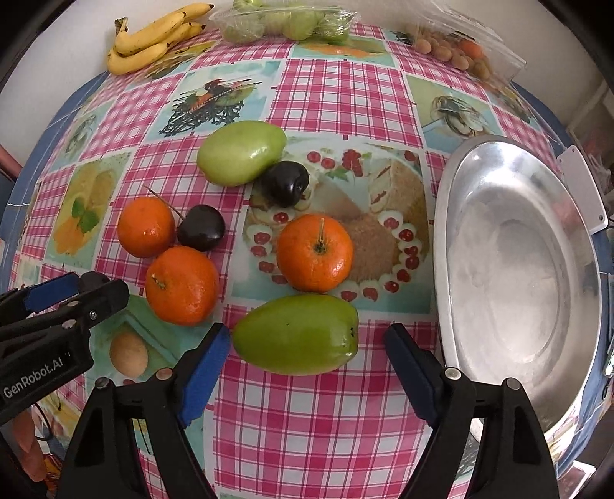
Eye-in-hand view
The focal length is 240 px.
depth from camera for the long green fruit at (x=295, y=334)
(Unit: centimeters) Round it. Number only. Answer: 9
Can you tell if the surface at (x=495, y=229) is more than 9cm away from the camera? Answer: yep
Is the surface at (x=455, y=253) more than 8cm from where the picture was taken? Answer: yep
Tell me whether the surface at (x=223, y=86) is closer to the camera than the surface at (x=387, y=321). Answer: nope
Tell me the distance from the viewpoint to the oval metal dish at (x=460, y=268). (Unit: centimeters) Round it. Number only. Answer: 13
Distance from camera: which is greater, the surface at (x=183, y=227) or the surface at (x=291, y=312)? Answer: surface at (x=183, y=227)
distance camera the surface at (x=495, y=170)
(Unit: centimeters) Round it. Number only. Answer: 13
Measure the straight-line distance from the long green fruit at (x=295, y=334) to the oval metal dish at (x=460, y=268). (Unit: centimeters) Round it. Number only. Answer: 11
